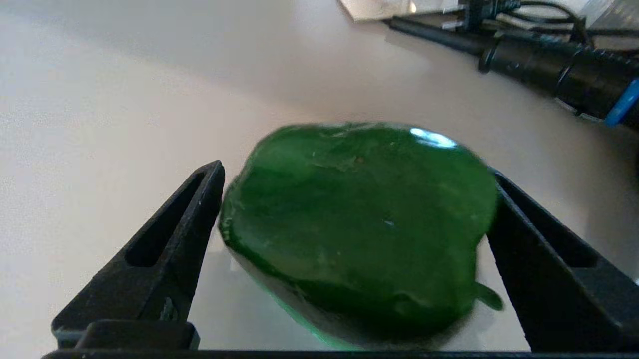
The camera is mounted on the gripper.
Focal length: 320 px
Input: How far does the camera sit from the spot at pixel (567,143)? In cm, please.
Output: About 20.4 centimetres.
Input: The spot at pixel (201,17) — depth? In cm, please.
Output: About 24.3 centimetres.
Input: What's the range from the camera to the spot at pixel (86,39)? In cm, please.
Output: About 21.4 centimetres.
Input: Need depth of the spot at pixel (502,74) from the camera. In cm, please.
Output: About 24.1 centimetres.
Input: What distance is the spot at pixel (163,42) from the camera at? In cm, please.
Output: About 21.9 centimetres.
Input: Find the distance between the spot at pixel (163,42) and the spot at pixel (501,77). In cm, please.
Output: About 24.7 centimetres.
